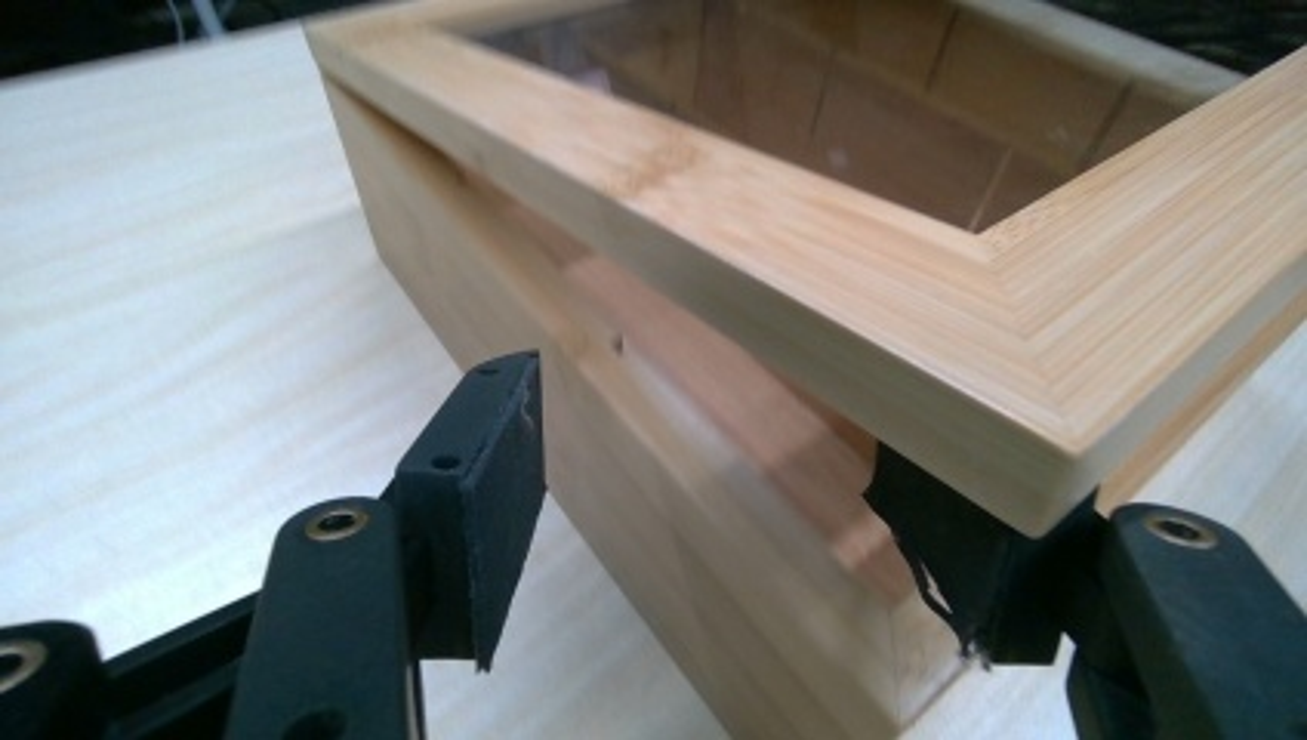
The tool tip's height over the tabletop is 8.5 cm.
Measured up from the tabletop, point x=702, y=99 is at 3.4 cm.
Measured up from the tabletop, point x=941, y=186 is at 5.1 cm.
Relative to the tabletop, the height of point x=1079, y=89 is 6.9 cm.
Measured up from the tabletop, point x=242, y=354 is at 0.0 cm.
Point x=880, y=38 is 5.6 cm above the tabletop.
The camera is 17.5 cm above the tabletop.
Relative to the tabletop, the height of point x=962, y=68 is 5.9 cm.
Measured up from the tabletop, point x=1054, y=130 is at 5.3 cm.
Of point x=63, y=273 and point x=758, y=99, point x=63, y=273 is lower.
